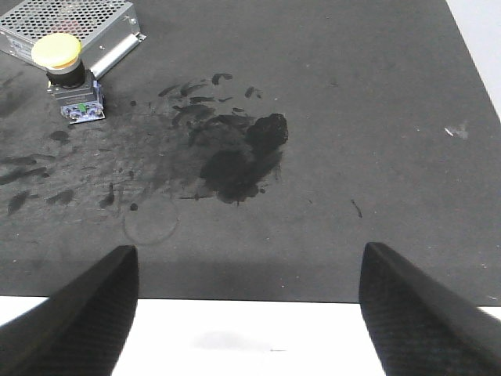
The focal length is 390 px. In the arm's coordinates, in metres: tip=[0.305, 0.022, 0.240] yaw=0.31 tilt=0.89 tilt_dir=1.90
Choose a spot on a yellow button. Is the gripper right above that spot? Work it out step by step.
Yellow button: at (58, 48)
Spot straight below the gripper: (250, 337)
Offset right in the picture ≈ -0.157 m
Offset up in the picture ≈ 0.214 m
Picture right, in the arm's axes = (cos(yaw), sin(yaw)) = (cos(0.31), sin(0.31)) = (0.952, 0.305)
Picture up, in the arm's axes = (-sin(yaw), cos(yaw)) = (-0.305, 0.952)
Move = offset right · picture right + offset up · picture up = -0.157 · (0.952, 0.305) + 0.214 · (-0.305, 0.952) = (-0.215, 0.156) m
Goal = tip + move = (0.305, 0.022) + (-0.215, 0.156) = (0.090, 0.178) m
Length of the move = √((-0.215)² + 0.156²) = 0.266 m
Lined up (within 0.02 m)? 0.266 ≥ 0.02, so no
